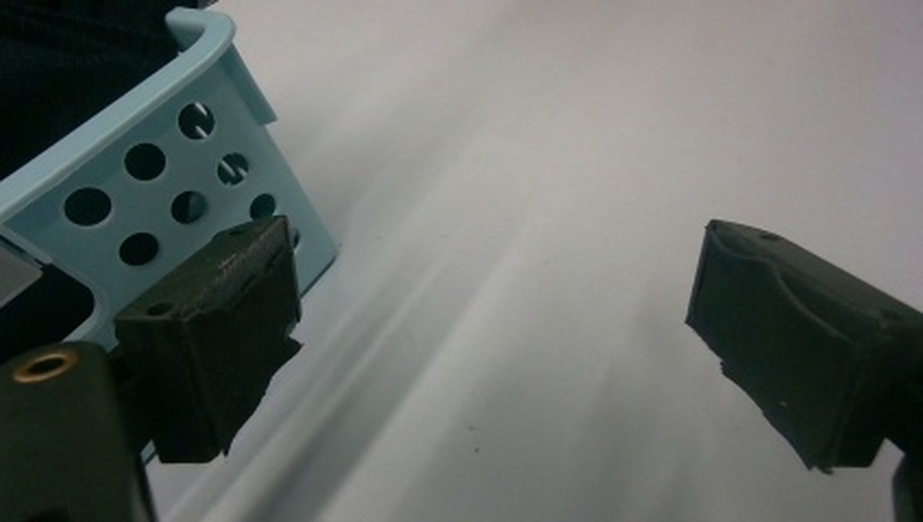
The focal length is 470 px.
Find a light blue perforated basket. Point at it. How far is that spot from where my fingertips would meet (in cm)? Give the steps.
Where the fingertips would meet: at (482, 240), depth ≈ 10.8 cm
Light blue perforated basket: at (168, 170), depth ≈ 11.2 cm
Ahead = object depth - fingertip depth = 11.2 - 10.8 = 0.4 cm
Right of the fingertips ≈ -7.5 cm
Down from the fingertips ≈ -1.7 cm
Total distance = √(ahead² + right² + down²) = √(0.4² + (-7.5)² + (-1.7)²) = 7.7 cm
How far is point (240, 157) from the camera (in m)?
0.13
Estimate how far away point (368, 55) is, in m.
0.27
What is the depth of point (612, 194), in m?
0.16
